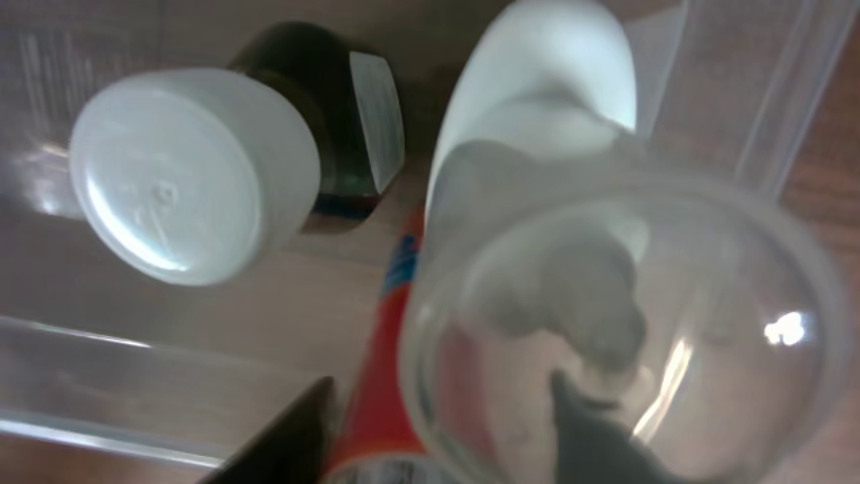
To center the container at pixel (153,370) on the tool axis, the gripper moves 13.9 centimeters left and 8.0 centimeters down.
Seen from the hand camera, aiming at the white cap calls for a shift up.
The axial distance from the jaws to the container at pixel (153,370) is 10.0 centimeters.
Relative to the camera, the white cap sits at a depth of 5.6 centimeters.
